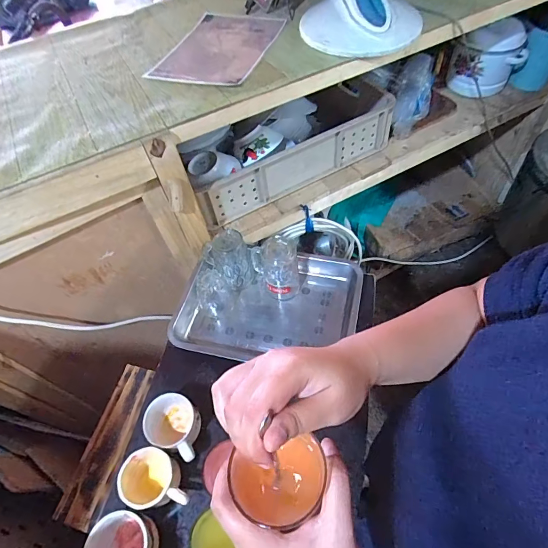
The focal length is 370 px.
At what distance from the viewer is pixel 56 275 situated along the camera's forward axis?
2.529 feet

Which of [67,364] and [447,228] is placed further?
[447,228]

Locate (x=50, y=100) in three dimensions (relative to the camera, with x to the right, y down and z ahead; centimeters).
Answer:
(-43.0, -33.5, 71.3)

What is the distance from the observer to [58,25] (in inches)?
38.99

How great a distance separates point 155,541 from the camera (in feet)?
1.80

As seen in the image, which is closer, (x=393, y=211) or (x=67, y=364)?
(x=67, y=364)

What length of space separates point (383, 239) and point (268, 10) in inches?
34.76

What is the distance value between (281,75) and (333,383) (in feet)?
2.12

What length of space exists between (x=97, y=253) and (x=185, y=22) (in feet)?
1.91

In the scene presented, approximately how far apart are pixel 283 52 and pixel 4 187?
57.4cm

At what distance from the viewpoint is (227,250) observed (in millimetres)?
697

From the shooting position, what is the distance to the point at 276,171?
90.7cm

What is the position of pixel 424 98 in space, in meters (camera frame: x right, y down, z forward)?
(0.447, -0.519, 1.082)

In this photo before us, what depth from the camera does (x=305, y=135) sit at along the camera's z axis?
112.4cm

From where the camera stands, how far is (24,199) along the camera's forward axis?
60.4 centimetres

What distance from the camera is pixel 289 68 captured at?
28.69 inches

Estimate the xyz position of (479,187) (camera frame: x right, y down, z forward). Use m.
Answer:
(0.881, -0.371, 1.570)

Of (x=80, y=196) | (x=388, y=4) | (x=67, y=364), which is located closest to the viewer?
(x=80, y=196)

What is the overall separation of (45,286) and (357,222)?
112.1 cm

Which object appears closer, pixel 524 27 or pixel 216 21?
pixel 216 21

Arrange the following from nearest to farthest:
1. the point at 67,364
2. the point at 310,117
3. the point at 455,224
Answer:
the point at 67,364
the point at 310,117
the point at 455,224

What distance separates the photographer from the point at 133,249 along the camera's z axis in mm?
820

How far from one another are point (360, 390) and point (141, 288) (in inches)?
29.57
